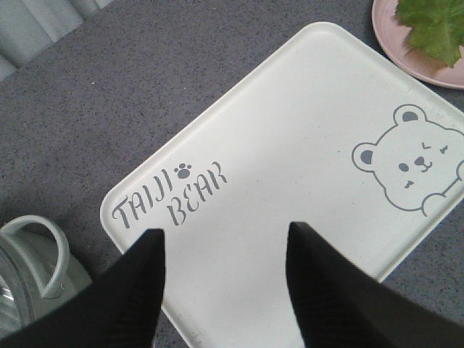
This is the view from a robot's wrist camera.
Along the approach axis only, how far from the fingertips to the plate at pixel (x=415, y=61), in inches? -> 13.1 inches.
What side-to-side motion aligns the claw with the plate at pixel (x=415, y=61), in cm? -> 23.2 centimetres to the right.
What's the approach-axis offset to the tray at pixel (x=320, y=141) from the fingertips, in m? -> 0.287 metres.
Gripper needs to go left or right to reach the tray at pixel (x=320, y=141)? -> Right.
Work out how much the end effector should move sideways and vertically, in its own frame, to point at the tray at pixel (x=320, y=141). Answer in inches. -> 4.5 inches to the right; 2.4 inches down.
